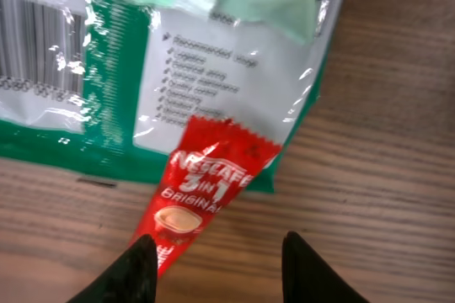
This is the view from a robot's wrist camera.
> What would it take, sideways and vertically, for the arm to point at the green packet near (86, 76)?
left: 4.6 centimetres / up: 5.4 centimetres
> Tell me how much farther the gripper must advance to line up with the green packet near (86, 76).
approximately 2.7 centimetres
